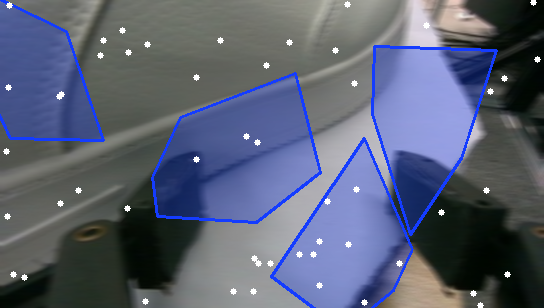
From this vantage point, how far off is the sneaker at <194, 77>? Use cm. 8.5 centimetres.
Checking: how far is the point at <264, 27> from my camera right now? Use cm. 9.2 centimetres.
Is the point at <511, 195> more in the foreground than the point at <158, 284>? No.
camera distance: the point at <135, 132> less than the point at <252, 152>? Yes.
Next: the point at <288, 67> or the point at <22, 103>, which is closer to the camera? The point at <22, 103>.
